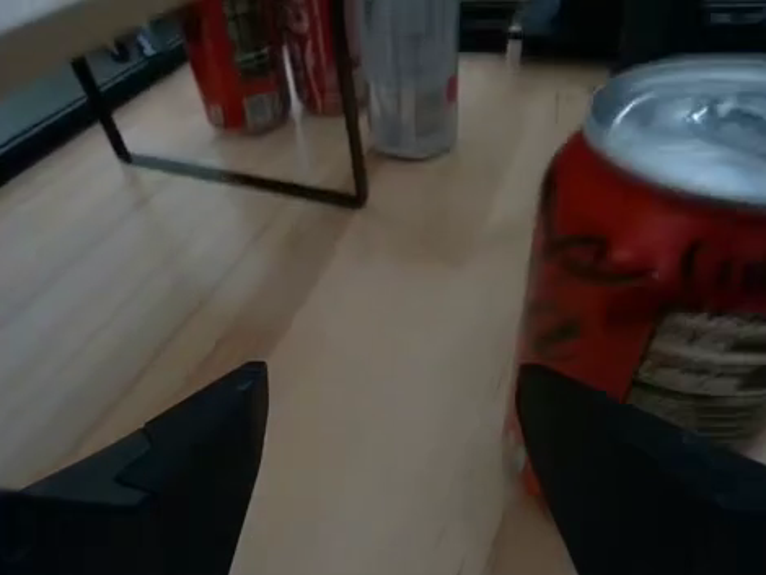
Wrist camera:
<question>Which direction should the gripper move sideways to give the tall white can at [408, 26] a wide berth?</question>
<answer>left</answer>
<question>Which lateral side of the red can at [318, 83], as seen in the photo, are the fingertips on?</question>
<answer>right</answer>
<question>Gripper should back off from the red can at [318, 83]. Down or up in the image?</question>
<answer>down</answer>
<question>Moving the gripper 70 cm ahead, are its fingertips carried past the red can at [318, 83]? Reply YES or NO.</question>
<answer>YES</answer>
